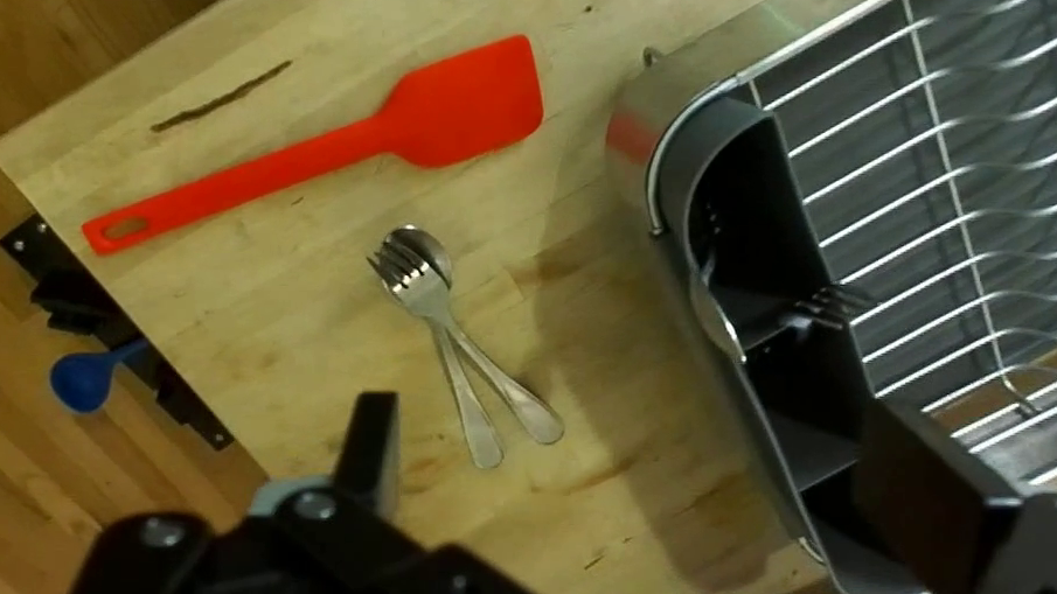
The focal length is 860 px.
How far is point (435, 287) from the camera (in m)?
0.511
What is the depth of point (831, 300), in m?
0.374
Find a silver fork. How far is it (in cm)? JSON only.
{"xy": [417, 289], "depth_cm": 50.8}
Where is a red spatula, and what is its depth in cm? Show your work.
Location: (470, 105)
Edges: (85, 237), (539, 81)
Apparent size = √((539 − 85)² + (237 − 81)²) = 480 px
Physical size ≈ 26.1 cm
Distance from the camera = focal length × physical size / apparent size = 860 × 26.1 / 480 = 46.8 cm
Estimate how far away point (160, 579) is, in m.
0.098
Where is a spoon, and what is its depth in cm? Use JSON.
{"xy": [464, 403], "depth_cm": 55.6}
